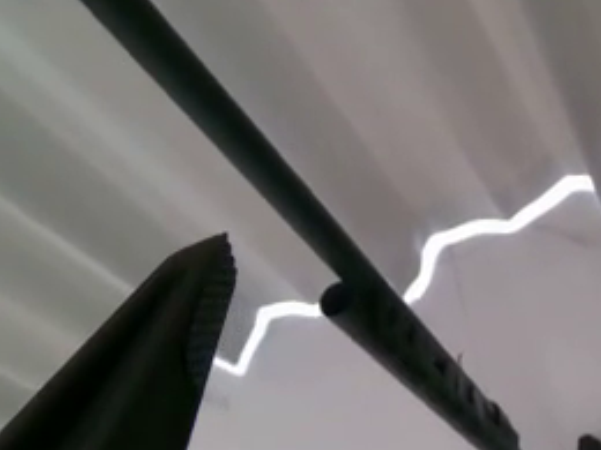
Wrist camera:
distance between the surface at (449,238) and the surface at (456,128) (feet):
0.9
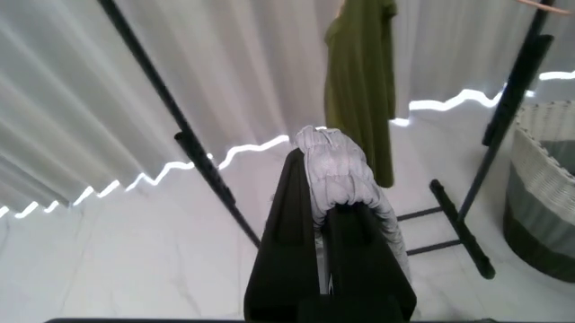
distance between the surface at (39,70) and the surface at (542,92) (feet):
7.4
